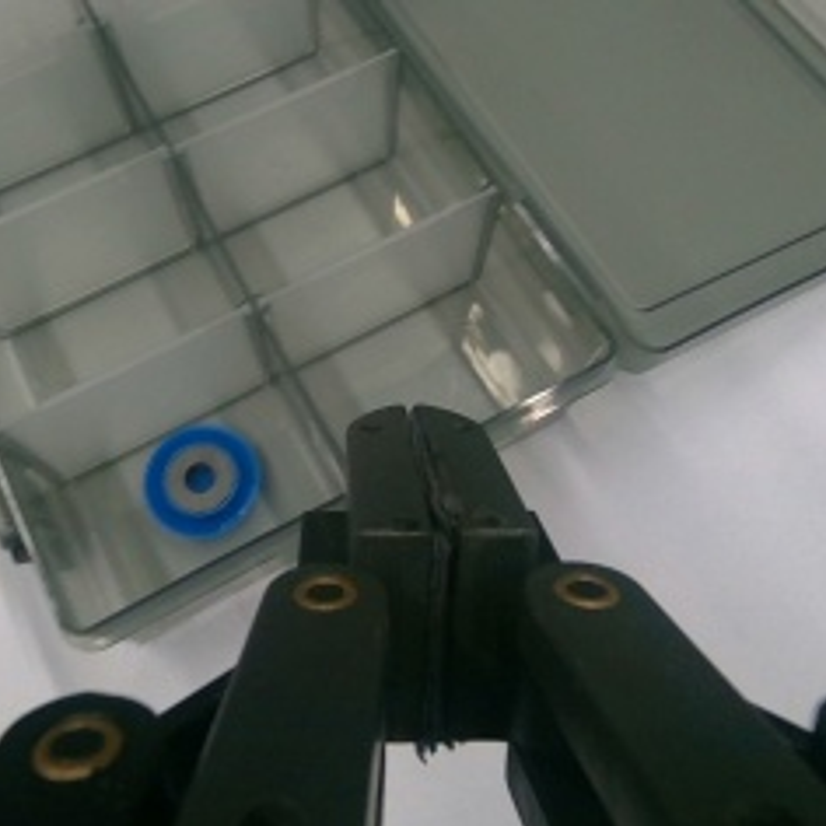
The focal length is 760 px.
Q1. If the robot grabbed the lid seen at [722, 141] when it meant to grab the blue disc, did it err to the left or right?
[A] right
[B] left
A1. A

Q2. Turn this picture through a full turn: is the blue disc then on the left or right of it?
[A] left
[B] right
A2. A

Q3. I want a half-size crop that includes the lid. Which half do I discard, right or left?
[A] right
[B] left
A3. B

